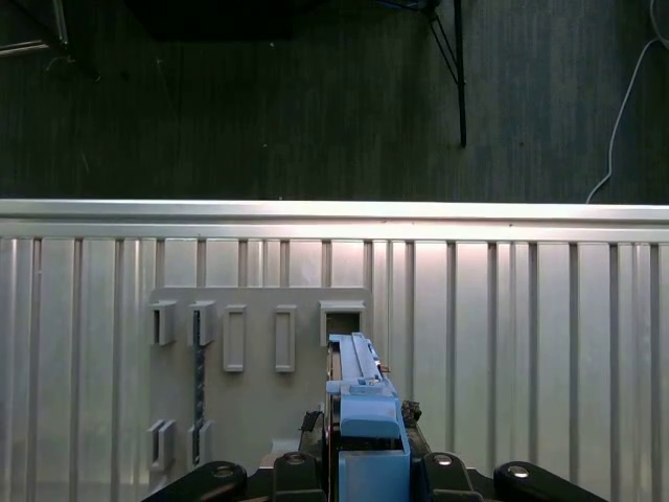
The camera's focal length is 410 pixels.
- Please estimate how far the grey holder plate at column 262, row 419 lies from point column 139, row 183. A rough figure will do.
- 1033 mm
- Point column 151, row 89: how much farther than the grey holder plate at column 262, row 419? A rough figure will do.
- 830 mm
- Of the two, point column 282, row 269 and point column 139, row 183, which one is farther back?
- point column 139, row 183
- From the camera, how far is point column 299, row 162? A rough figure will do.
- 1210 mm
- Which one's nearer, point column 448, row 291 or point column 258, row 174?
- point column 448, row 291
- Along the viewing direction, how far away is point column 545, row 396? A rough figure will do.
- 393 mm
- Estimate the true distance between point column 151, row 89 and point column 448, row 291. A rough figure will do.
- 1168 mm
